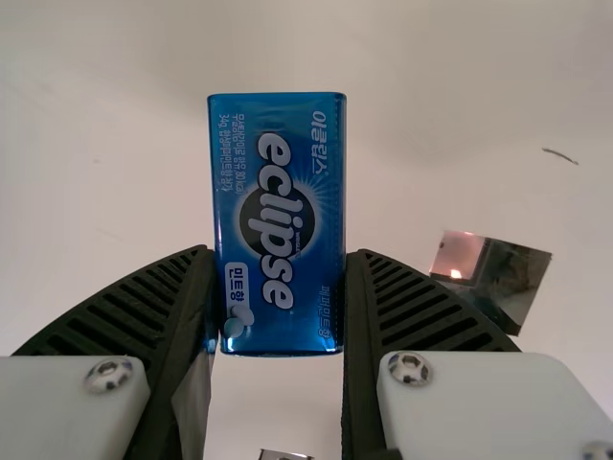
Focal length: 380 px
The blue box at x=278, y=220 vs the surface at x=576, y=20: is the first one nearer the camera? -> yes
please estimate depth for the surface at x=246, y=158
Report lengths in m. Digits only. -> 0.104
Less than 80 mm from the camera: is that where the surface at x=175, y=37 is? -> no
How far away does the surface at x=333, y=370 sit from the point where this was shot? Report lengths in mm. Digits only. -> 249
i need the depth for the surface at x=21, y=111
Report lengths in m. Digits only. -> 0.204
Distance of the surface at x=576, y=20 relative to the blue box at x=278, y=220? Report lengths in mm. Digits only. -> 202
